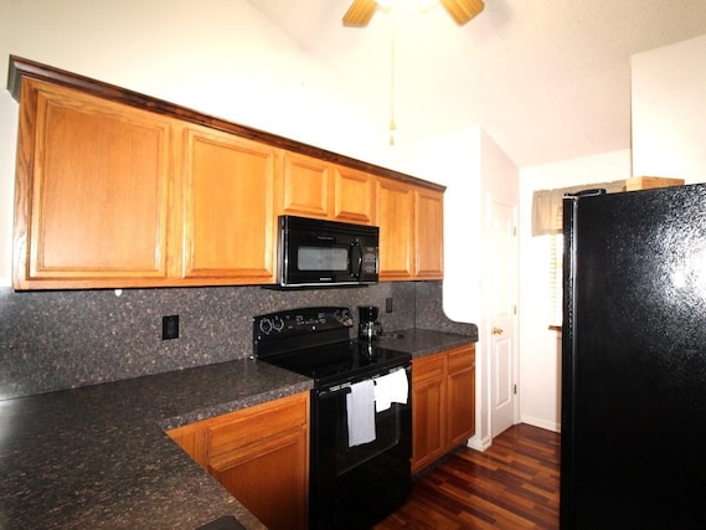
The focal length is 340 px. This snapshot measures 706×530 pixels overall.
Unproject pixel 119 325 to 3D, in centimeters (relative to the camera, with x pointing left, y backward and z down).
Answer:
(113, -173, 30)

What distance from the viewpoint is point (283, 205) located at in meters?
2.01

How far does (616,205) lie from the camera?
0.98 meters

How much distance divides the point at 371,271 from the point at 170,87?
1588 millimetres

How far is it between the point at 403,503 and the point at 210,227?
2.07 m

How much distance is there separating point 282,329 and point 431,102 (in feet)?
6.91

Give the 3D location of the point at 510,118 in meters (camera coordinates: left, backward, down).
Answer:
(-1.30, -2.77, -1.20)

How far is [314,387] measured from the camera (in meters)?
1.74

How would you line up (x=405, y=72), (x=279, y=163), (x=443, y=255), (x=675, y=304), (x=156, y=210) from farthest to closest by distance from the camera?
(x=443, y=255)
(x=405, y=72)
(x=279, y=163)
(x=156, y=210)
(x=675, y=304)

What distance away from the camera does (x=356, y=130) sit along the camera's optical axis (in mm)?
2861

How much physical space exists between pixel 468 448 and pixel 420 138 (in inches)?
111

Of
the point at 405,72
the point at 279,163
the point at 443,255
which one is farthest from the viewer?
the point at 443,255

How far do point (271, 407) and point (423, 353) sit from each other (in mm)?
1172

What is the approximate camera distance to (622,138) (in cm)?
278

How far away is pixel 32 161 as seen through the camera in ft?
4.32

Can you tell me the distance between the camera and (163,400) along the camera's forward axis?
147 cm

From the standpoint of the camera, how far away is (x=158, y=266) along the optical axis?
5.22 feet

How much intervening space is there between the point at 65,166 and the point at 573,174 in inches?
147

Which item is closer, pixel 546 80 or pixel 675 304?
pixel 675 304

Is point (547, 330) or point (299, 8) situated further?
point (547, 330)

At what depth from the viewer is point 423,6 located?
61.8 inches

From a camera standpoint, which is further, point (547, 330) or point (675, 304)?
point (547, 330)

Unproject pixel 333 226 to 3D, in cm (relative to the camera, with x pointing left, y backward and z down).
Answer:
(12, -218, -24)
